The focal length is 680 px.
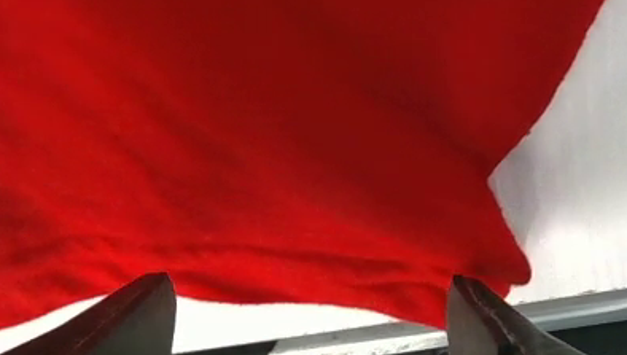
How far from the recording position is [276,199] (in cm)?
14.3

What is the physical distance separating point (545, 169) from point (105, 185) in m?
0.09

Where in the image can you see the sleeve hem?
(476, 271)

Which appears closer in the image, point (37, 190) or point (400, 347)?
point (37, 190)

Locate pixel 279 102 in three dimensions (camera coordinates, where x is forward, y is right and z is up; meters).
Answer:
(0.125, -0.006, 0.013)

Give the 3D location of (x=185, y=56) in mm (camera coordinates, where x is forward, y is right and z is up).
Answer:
(118, -22, 21)

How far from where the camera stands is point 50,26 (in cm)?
11.6

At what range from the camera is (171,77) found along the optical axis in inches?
4.79

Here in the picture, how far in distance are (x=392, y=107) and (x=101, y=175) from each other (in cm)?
6.2

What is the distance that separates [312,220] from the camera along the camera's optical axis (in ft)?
0.49

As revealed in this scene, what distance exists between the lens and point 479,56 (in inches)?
4.64

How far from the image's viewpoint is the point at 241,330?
0.662 feet

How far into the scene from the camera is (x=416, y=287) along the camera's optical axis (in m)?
0.17

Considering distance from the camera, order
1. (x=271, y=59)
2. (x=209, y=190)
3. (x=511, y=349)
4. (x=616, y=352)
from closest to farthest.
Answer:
(x=511, y=349), (x=271, y=59), (x=209, y=190), (x=616, y=352)

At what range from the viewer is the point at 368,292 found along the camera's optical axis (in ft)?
0.55

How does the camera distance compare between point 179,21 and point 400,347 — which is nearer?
point 179,21

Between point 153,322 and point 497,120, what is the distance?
0.08m

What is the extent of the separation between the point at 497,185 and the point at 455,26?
0.150 ft
